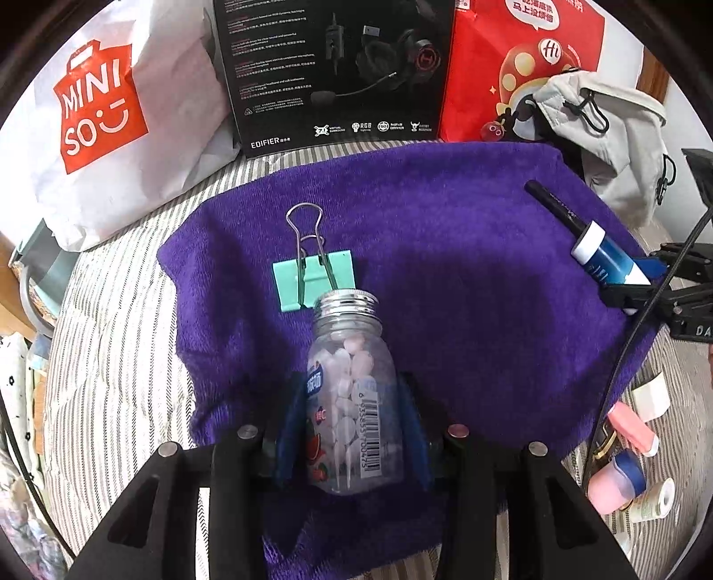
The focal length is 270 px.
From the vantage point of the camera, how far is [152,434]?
0.379ft

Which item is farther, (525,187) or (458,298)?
(525,187)

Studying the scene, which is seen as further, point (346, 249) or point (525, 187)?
point (525, 187)

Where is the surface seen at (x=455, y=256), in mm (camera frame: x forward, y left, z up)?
(164, -66, 33)

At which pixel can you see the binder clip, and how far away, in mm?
(314, 279), 138 mm

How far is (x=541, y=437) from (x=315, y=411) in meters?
0.117

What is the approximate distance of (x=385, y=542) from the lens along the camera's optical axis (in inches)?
3.48

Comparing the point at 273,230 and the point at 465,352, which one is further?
the point at 273,230

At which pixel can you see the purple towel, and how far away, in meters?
(446,268), 0.159 meters

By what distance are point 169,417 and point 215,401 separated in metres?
0.069

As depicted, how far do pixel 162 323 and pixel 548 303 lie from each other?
0.254m

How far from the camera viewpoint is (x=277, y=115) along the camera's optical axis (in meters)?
0.203

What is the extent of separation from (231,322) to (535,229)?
0.225 meters

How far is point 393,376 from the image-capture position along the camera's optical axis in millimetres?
103

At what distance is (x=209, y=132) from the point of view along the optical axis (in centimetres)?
18.6

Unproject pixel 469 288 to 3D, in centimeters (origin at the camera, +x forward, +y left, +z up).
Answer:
(15.1, -6.9, 1.2)

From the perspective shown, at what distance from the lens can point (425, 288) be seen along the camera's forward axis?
0.498 ft

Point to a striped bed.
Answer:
(112, 335)

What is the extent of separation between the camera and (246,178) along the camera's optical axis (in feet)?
0.727

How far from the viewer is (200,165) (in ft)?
0.653

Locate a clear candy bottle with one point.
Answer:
[350,402]
